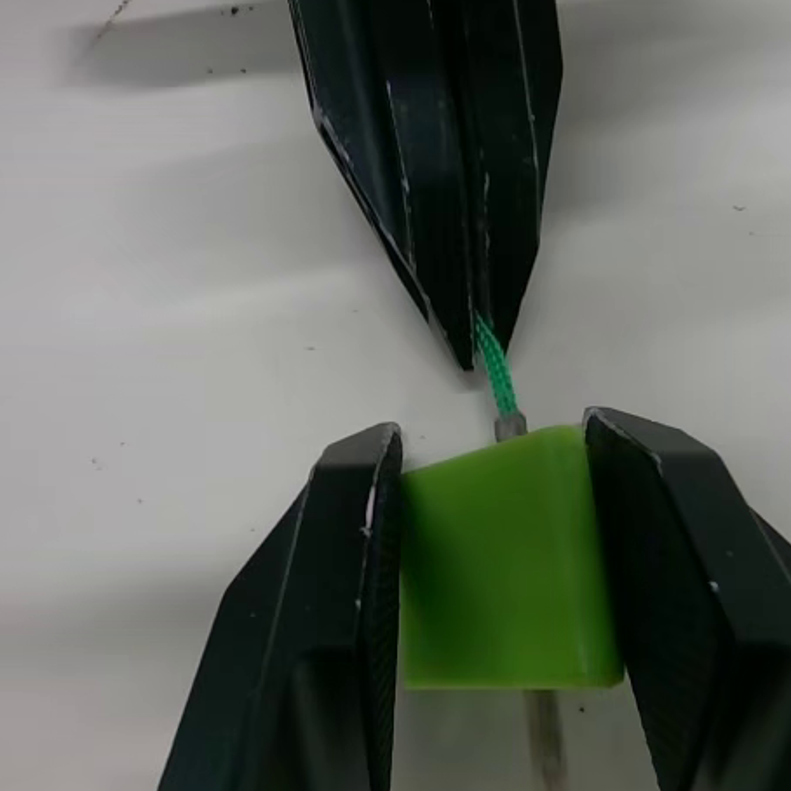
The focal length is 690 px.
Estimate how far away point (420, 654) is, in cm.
8.8
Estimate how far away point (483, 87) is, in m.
0.087
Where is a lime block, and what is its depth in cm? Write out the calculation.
Position in the image: (506, 549)
Endpoints: (492, 448), (515, 686)
Size in pixels = sqrt((515 - 492)**2 + (686 - 448)**2) = 239 px
True size ~ 2.8 cm
Distance from the camera = focal length * true size / size in pixels = 690 * 2.8 / 239 = 8.1 cm
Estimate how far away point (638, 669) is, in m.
0.074
